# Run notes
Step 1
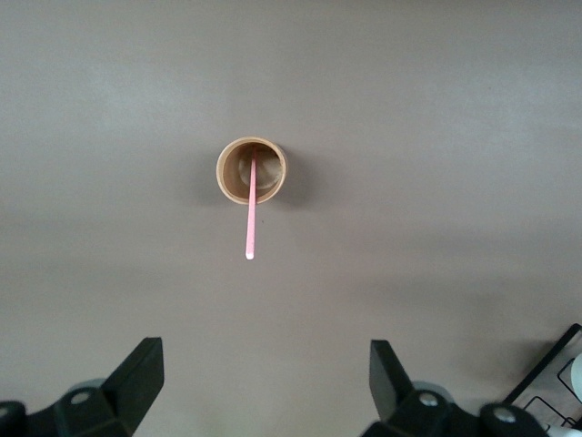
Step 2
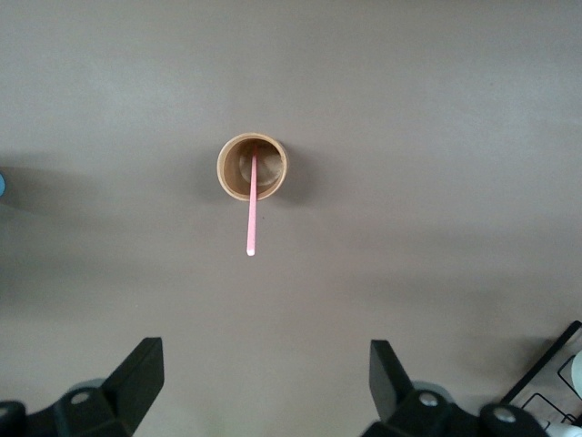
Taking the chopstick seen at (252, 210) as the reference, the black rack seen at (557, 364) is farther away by 8 in.
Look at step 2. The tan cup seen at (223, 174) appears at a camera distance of 16 in.
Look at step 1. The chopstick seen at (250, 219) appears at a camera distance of 15 in.
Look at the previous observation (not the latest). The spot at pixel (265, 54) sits 20 in from the camera.
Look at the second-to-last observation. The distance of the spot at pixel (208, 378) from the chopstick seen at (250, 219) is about 15 in.
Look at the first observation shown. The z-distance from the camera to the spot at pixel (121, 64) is 20 in.
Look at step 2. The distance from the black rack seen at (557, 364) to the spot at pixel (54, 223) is 34 in.
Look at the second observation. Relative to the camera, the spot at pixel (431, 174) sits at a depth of 21 in.
